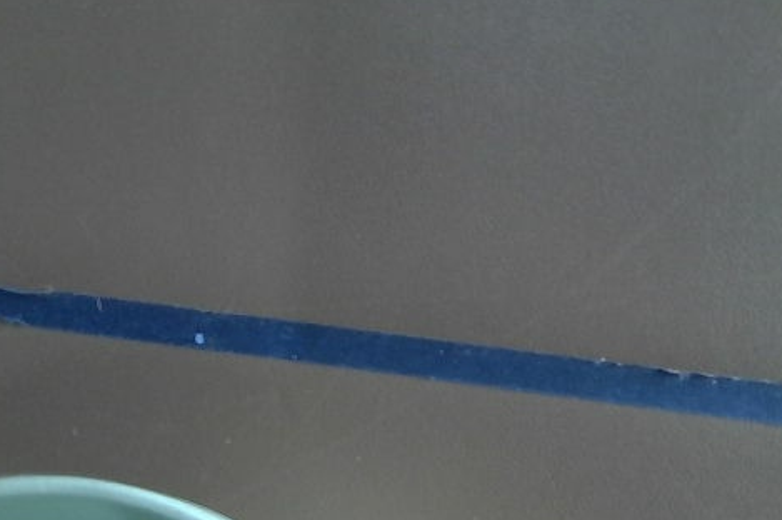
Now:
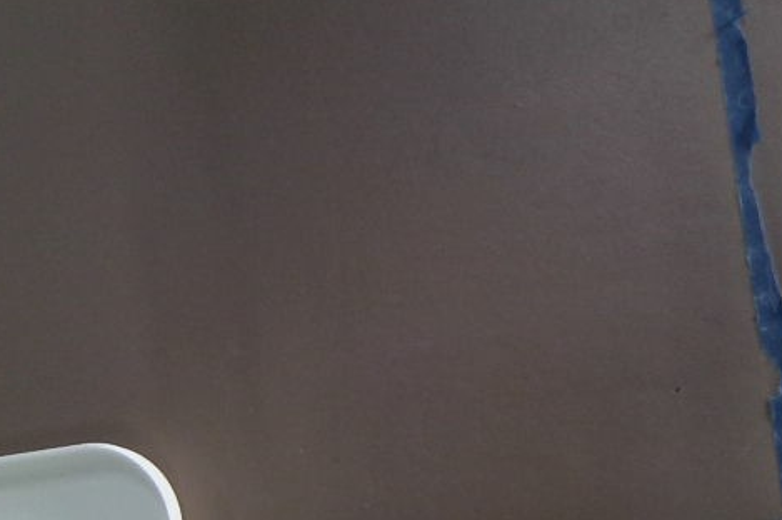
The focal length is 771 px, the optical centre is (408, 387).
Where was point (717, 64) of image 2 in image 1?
out of view
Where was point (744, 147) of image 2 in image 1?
out of view
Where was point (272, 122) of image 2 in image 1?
out of view
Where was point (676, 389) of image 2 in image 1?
out of view
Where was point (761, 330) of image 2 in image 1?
out of view
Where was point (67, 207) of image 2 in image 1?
out of view
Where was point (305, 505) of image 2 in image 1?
out of view
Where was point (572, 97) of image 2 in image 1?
out of view
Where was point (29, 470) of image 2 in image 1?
out of view
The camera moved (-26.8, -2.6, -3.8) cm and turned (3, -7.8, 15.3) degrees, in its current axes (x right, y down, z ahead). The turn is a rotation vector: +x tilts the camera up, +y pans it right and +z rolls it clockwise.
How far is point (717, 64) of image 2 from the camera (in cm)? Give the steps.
Same point in image 1: out of view, so can't triangulate
Depth by eye ≈ 26.9 cm
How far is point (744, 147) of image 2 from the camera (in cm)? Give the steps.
Same point in image 1: out of view, so can't triangulate
Depth by eye ≈ 26.6 cm
